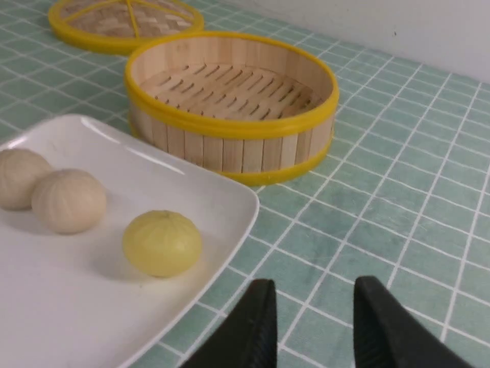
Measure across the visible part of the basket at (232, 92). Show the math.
True size: about 22.7 cm
Opposite edges: (128, 59), (331, 139)
Size in pixels = sqrt((331 - 128)^2 + (139 - 59)^2) = 218 px
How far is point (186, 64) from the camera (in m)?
0.576
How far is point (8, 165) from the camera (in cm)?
36.1
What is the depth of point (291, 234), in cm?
40.3
